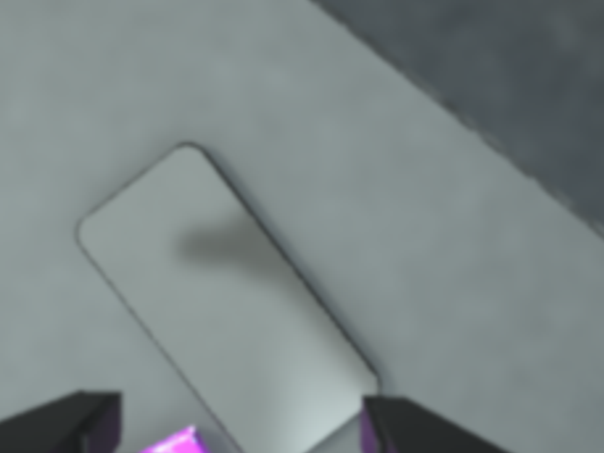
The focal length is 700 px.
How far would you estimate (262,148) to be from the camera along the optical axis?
31.5 centimetres

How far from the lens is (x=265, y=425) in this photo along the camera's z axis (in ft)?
1.038

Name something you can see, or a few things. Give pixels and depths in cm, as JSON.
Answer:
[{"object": "phone", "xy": [228, 309], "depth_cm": 31.2}]

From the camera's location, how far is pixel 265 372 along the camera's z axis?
1.032ft

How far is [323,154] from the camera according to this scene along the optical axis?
0.317 m

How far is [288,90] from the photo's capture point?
314mm

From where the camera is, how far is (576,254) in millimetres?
324

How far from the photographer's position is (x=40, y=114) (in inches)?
12.23
